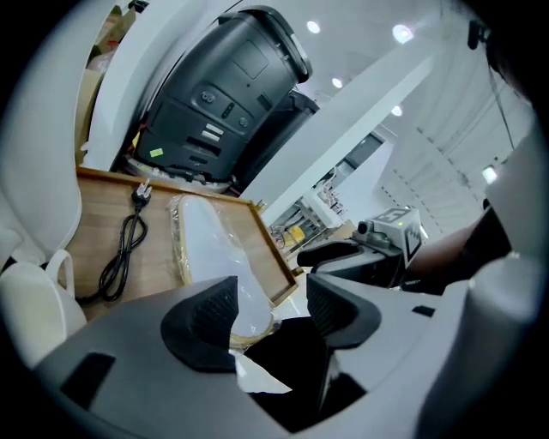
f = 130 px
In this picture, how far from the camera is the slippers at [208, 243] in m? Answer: Looking through the camera, the slippers at [208, 243] is about 0.20 metres away.
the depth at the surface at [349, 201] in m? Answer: The distance between the lens and the surface at [349, 201] is 4.60 metres.
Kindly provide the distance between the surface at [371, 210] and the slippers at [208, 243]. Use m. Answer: Straight-line distance, the surface at [371, 210] to the slippers at [208, 243]: 5.59 metres.
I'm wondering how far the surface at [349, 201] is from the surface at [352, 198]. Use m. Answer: The surface at [352, 198] and the surface at [349, 201] are 0.17 metres apart.
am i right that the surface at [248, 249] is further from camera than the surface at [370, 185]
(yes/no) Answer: no
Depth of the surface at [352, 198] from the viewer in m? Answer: The z-distance from the camera to the surface at [352, 198] is 4.54 metres.
